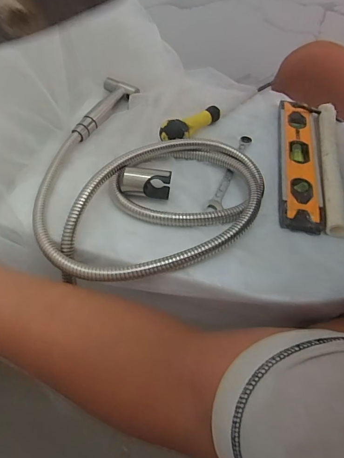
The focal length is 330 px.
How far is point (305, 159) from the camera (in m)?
0.386
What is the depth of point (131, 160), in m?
0.347
